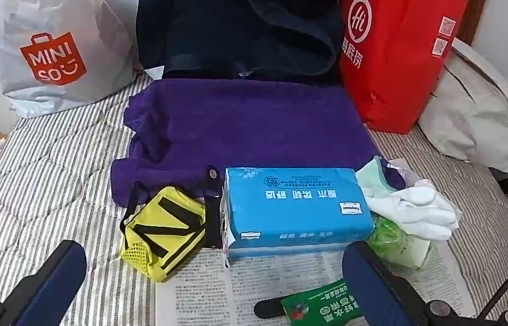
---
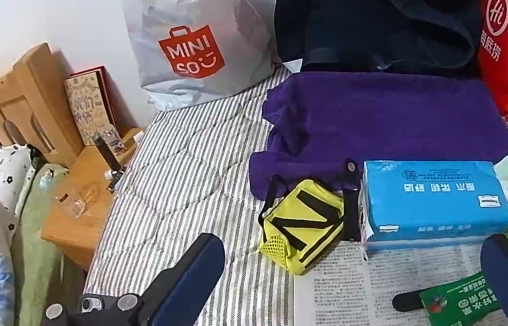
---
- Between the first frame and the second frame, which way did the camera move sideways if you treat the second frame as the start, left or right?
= right
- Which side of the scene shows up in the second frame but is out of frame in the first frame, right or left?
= left
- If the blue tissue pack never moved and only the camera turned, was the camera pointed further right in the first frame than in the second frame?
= yes
